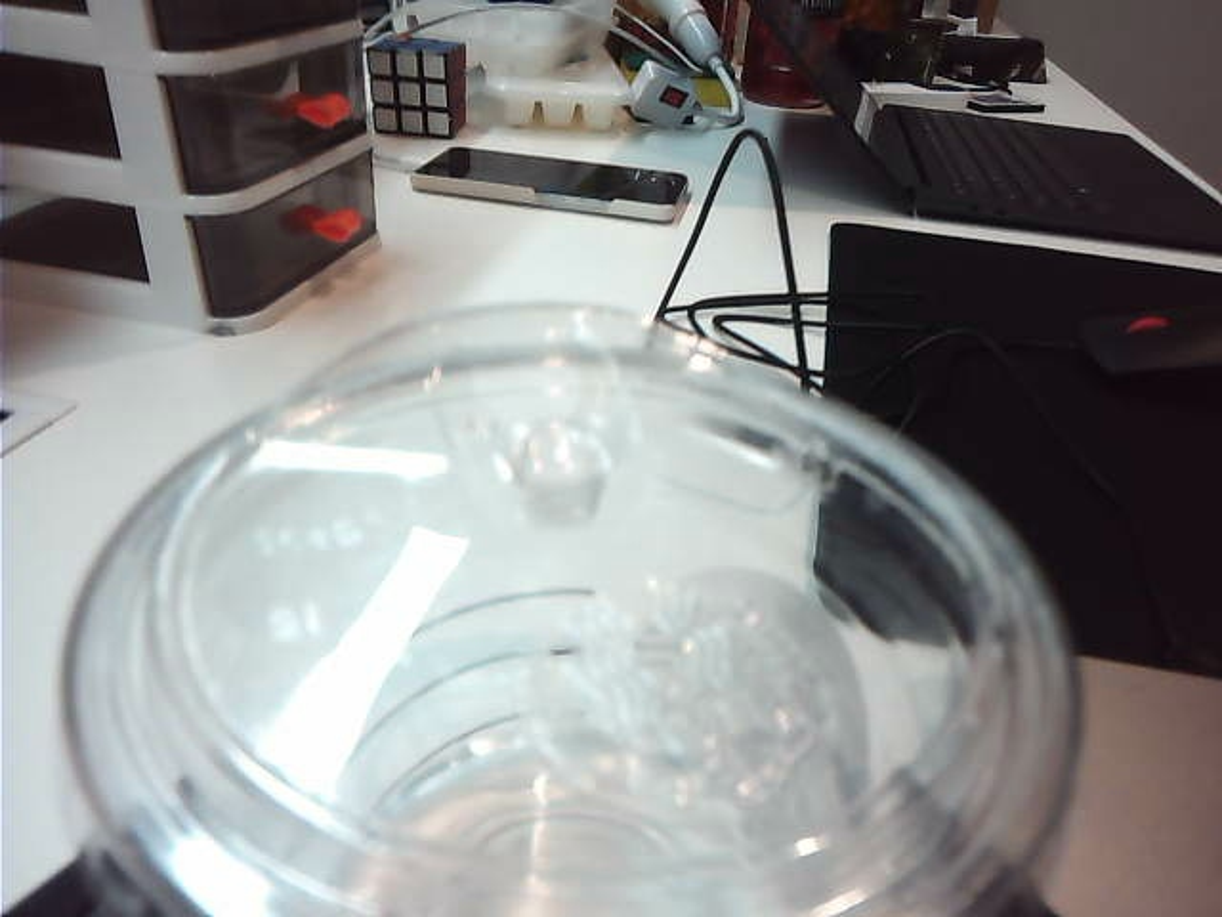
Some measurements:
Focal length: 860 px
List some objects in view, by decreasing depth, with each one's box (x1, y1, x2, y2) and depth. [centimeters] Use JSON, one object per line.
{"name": "smartphone", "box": [966, 92, 1044, 113], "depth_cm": 88.7}
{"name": "black laptop", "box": [752, 0, 1222, 252], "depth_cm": 62.0}
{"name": "rubik's cube", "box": [367, 36, 466, 138], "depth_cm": 61.7}
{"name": "smartphone", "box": [411, 147, 689, 222], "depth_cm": 53.1}
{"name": "black cable", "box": [655, 292, 1077, 392], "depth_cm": 41.0}
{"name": "black computer mouse", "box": [1081, 302, 1222, 374], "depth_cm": 35.5}
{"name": "white drawer organizer", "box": [0, 0, 376, 332], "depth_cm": 32.5}
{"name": "black mouse pad", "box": [825, 225, 1222, 676], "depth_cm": 29.4}

